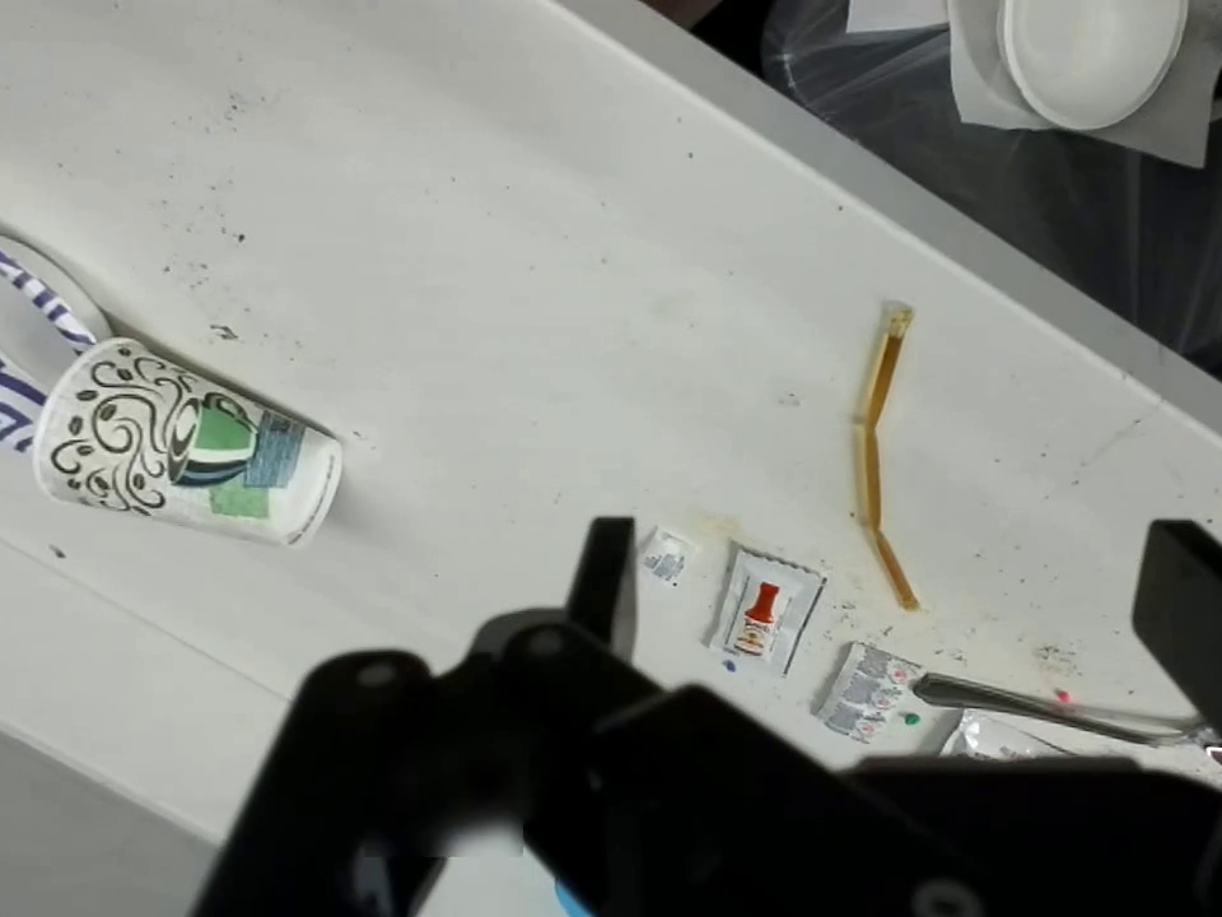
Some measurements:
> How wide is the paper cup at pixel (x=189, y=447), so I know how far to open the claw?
About 7.6 cm, judging by the image.
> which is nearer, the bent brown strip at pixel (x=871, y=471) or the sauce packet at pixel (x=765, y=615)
The bent brown strip, I think.
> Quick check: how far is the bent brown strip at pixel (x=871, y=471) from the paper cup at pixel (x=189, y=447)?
About 32.8 cm, straight-line.
